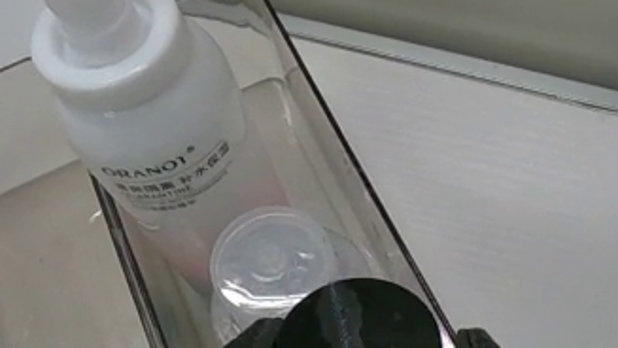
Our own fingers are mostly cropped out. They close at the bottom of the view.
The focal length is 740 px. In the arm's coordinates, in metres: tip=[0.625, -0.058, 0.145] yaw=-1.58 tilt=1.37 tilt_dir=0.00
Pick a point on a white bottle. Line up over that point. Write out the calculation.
White bottle: at (135, 74)
Going straight down, the gripper lands at: (368, 339)
Error right in the image: about -0.049 m
Error up in the image: about 0.052 m
Image right, in the arm's axes = (cos(yaw), sin(yaw)) = (cos(-1.58), sin(-1.58)) = (-0.009, -1.000)
Image up, in the arm's axes = (-sin(yaw), cos(yaw)) = (1.000, -0.009)
Move = error right * image right + error up * image up = -0.049 * (-0.009, -1.000) + 0.052 * (1.000, -0.009) = (0.052, 0.049) m
Goal = tip + move = (0.625, -0.058) + (0.052, 0.049) = (0.677, -0.009) m
Distance to move = sqrt(0.052^2 + 0.049^2) = 0.071 m
Already lined up (within 0.02 m)? 0.071 >= 0.02, so no
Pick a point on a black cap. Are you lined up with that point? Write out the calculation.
Black cap: at (356, 345)
Going straight down, the gripper lands at: (368, 339)
Error right in the image: about 0.000 m
Error up in the image: about -0.009 m
Image right, in the arm's axes = (cos(yaw), sin(yaw)) = (cos(-1.58), sin(-1.58)) = (-0.009, -1.000)
Image up, in the arm's axes = (-sin(yaw), cos(yaw)) = (1.000, -0.009)
Move = error right * image right + error up * image up = 0.000 * (-0.009, -1.000) + (-0.009) * (1.000, -0.009) = (-0.009, 0.000) m
Goal = tip + move = (0.625, -0.058) + (-0.009, 0.000) = (0.616, -0.058) m
Distance to move = sqrt((-0.009)^2 + 0.000^2) = 0.009 m
Lined up (within 0.02 m)? 0.009 < 0.02, so yes
